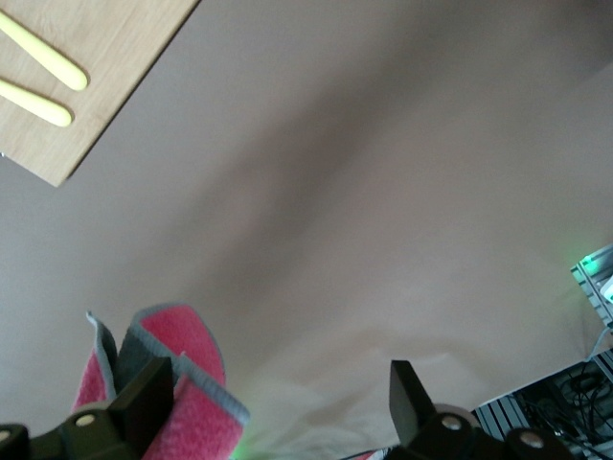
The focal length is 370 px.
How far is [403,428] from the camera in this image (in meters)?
0.126

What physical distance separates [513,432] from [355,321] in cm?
52.2

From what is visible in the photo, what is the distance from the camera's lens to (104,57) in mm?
360

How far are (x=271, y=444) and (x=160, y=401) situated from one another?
2.668 feet

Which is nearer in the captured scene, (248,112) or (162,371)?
(162,371)

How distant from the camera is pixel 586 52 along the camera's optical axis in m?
0.391

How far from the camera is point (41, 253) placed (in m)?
0.502

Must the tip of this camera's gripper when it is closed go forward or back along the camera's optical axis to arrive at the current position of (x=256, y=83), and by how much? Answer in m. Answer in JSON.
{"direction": "forward", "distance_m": 0.229}

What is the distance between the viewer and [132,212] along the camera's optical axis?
473 mm

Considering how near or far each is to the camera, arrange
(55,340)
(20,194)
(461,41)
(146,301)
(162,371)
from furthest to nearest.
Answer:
(55,340) → (146,301) → (20,194) → (461,41) → (162,371)

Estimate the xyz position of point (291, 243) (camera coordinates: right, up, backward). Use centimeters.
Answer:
(-2.4, -1.7, -51.4)

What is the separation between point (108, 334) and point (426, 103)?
379 millimetres

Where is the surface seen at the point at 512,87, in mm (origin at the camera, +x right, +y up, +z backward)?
(227, 160, -408)

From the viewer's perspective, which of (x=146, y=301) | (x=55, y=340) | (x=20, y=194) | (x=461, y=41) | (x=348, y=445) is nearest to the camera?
(x=461, y=41)

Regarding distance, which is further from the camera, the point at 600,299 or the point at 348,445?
the point at 348,445

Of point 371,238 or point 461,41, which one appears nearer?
point 461,41

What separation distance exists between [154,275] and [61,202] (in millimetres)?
151

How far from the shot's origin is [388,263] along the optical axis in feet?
1.786

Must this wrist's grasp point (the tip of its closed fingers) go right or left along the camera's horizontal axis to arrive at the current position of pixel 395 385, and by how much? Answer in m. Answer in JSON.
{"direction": "right", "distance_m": 0.043}

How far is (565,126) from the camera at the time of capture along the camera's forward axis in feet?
1.435

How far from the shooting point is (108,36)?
35.0 centimetres

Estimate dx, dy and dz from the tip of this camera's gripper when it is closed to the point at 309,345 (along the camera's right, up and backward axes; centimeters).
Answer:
(1.2, -13.7, -47.8)

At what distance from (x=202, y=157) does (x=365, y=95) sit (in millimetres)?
200

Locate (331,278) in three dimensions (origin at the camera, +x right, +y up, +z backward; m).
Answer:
(0.034, -0.070, -0.555)

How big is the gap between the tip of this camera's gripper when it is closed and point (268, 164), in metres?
0.317

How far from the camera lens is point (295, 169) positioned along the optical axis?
45.1cm

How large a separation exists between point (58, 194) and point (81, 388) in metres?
0.353
